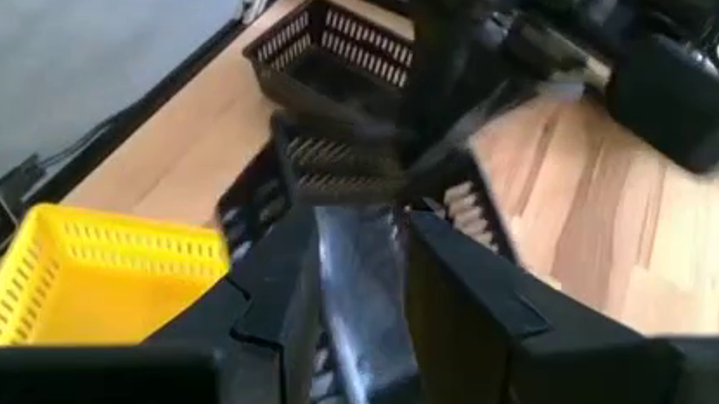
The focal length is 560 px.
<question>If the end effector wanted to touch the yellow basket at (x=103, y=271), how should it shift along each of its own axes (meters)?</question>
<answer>left by 0.155m, then down by 0.176m, then forward by 0.240m</answer>
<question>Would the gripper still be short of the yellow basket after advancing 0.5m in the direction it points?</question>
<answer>no</answer>
